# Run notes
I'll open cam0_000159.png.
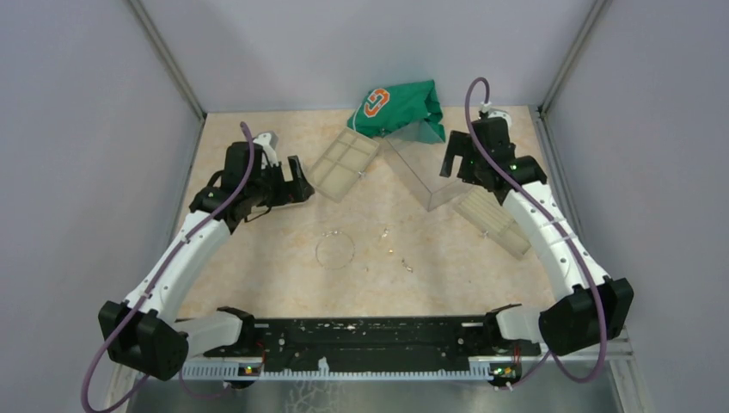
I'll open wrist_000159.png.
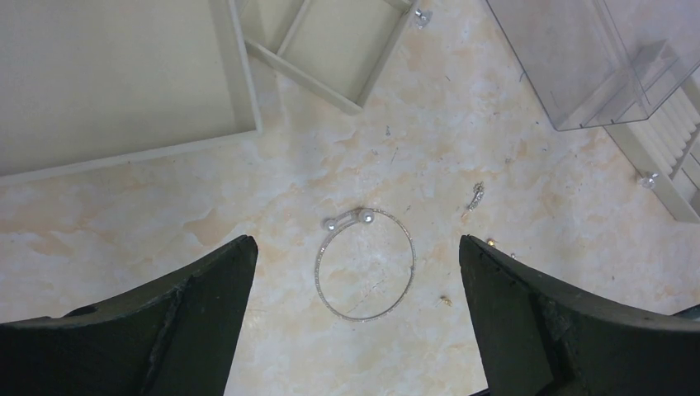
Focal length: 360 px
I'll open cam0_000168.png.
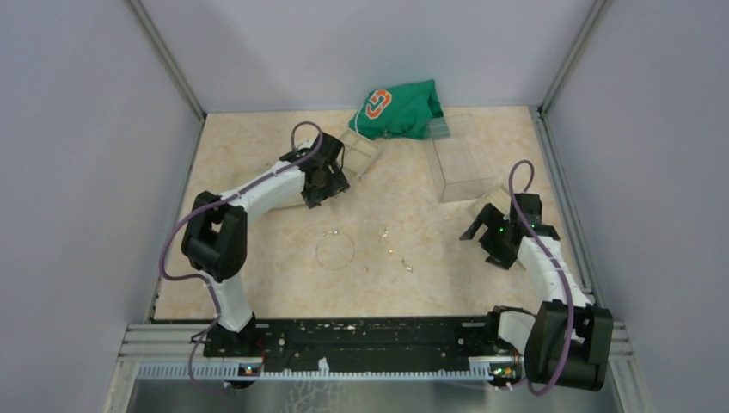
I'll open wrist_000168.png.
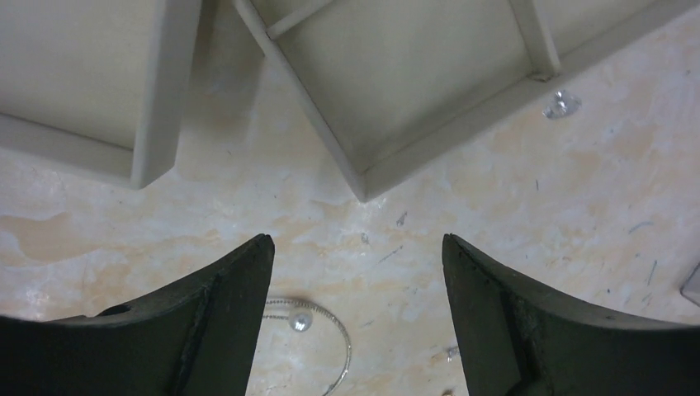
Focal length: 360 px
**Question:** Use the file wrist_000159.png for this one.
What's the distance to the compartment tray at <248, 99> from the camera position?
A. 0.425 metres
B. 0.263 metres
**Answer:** B

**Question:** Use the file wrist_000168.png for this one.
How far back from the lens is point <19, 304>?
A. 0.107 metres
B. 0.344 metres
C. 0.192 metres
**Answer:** C

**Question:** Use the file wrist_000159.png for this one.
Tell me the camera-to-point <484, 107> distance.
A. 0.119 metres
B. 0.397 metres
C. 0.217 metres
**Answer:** B

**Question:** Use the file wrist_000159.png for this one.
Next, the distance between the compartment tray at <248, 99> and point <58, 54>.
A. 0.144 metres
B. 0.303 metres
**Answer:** A

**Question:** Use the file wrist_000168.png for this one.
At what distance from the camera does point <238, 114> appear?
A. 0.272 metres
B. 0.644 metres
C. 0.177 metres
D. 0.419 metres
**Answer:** C

